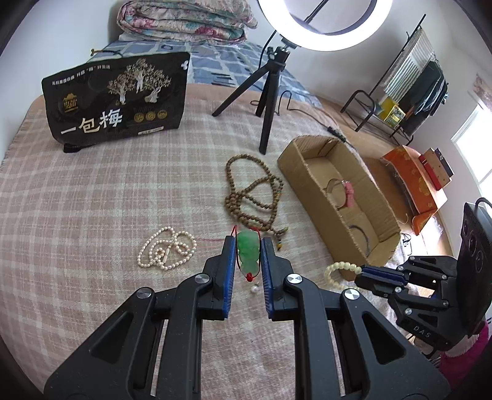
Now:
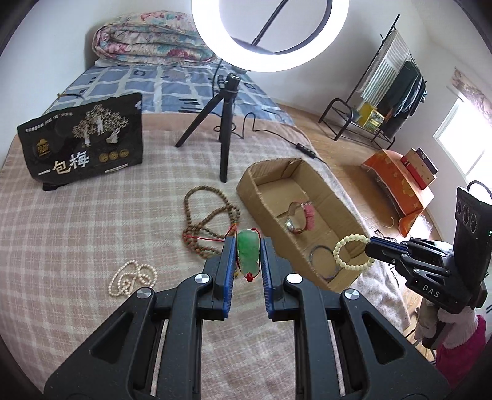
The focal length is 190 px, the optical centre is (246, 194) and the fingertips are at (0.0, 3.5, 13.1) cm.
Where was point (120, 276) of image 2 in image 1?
[153, 245]
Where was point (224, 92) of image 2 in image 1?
[273, 63]
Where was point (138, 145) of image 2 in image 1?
[179, 107]
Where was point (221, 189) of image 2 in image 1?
[262, 159]
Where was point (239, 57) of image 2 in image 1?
[293, 31]
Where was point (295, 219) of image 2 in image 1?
[333, 196]
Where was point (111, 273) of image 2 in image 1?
[141, 240]
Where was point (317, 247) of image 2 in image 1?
[352, 227]
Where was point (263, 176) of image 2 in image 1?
[303, 152]
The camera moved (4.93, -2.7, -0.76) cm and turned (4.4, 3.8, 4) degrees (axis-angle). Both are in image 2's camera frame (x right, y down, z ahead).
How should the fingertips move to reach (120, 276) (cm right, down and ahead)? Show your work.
In image 1: (153, 245)
Lens distortion: too large to triangulate
Depth: about 19.2 cm
Right of the camera: about -16.7 cm
Down from the camera: about 11.0 cm
Offset = (right, down, depth) - fingertips = (-16.7, 11.0, 19.2) - (0.0, 3.5, 13.1) = (-16.7, 7.5, 6.1) cm
Between the fingers? no
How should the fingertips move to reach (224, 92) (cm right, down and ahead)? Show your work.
In image 1: (273, 63)
Lens distortion: too large to triangulate
Depth: about 29.0 cm
Right of the camera: about -3.8 cm
Down from the camera: about -17.4 cm
Offset = (right, down, depth) - fingertips = (-3.8, -17.4, 29.0) - (0.0, 3.5, 13.1) = (-3.8, -20.9, 15.9) cm
Between the fingers? no
